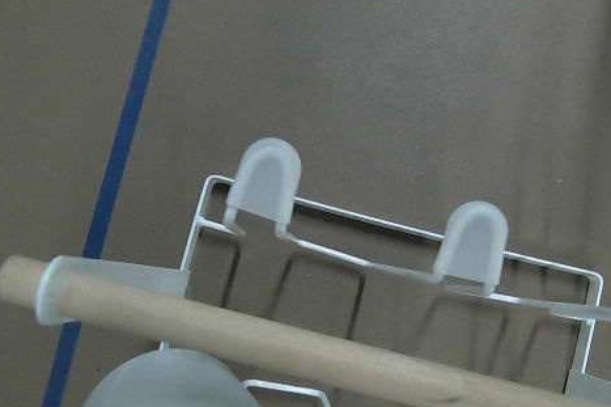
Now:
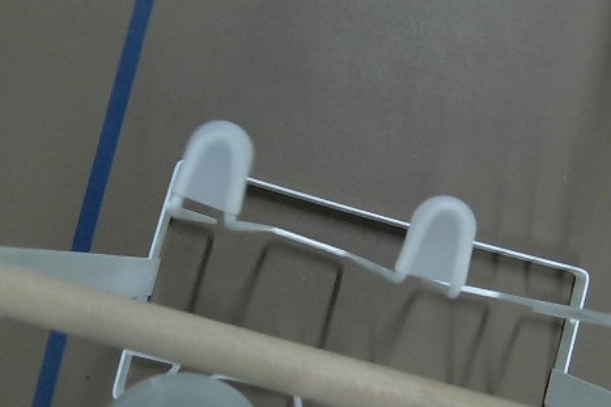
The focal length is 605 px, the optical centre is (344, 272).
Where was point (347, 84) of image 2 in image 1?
[348, 94]
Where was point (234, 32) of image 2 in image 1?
[242, 45]
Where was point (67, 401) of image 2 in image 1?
[78, 393]
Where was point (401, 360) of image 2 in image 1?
hidden
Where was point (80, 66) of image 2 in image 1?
[96, 75]
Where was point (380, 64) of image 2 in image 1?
[379, 76]
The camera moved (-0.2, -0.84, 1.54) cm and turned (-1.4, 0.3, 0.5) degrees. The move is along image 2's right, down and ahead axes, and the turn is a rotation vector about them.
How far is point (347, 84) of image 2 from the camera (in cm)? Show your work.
Match in image 1: (348, 94)
Lens distortion: small
With the camera's turn undone = (348, 94) rotated by (1.4, -0.3, -0.5) degrees = (343, 78)
Parallax in y = 78 - 84 = -6 px, too small to triangulate
Depth ~ 33.0 cm
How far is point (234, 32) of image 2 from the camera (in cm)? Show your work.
Match in image 1: (242, 45)
Lens distortion: small
With the camera's turn undone = (242, 45) rotated by (1.4, -0.3, -0.5) degrees = (236, 29)
Parallax in y = 29 - 32 = -3 px, too small to triangulate
Depth ~ 32.8 cm
